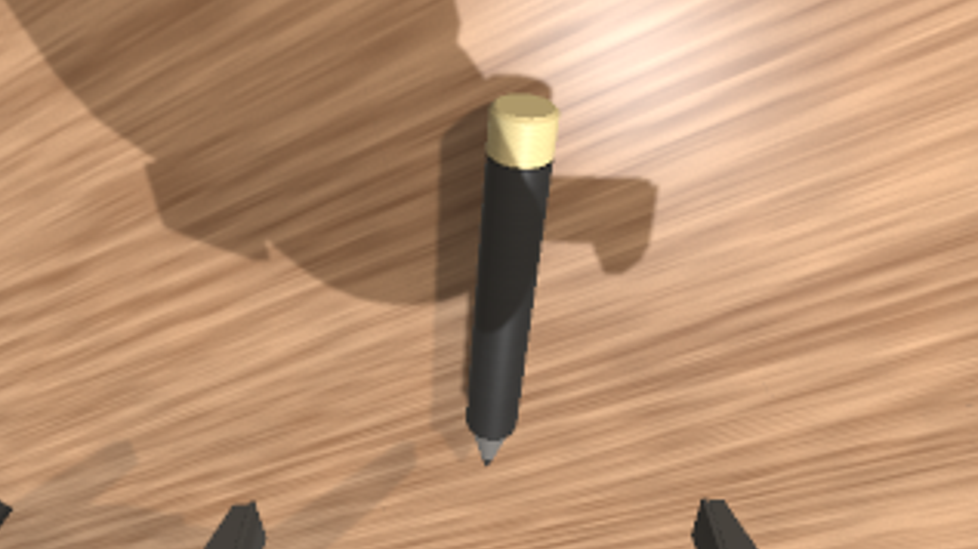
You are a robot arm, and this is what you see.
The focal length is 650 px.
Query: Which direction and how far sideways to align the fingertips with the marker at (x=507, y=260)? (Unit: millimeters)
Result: 7 millimeters right.
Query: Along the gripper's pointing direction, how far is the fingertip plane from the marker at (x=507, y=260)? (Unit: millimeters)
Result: 50 millimeters.
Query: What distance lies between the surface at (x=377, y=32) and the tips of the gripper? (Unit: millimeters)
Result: 102 millimeters.
